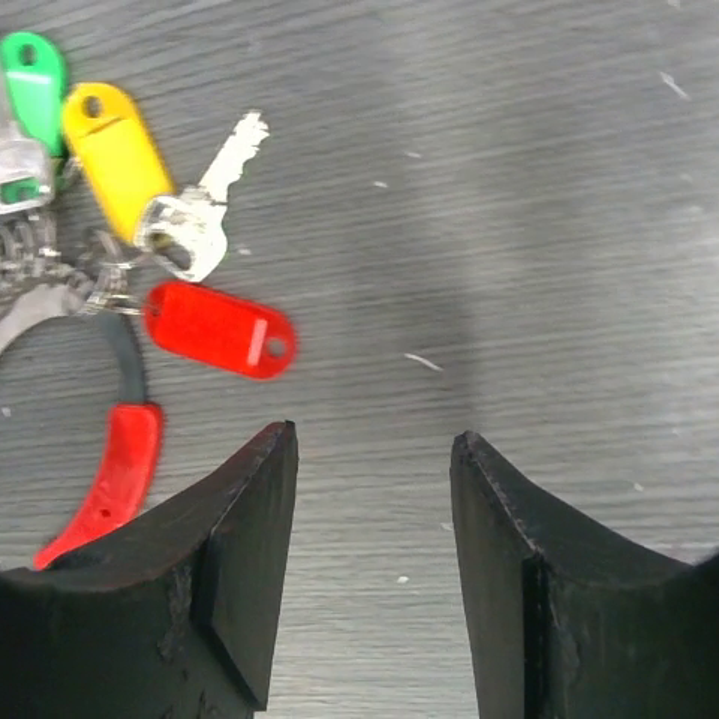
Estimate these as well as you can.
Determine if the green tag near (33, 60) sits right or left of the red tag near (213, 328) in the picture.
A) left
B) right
A) left
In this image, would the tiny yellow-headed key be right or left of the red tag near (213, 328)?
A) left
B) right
A) left
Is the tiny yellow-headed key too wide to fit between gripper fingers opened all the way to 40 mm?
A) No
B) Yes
A) No
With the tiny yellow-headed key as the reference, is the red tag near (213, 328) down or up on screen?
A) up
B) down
B) down
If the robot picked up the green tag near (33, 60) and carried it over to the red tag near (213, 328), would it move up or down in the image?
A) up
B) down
B) down
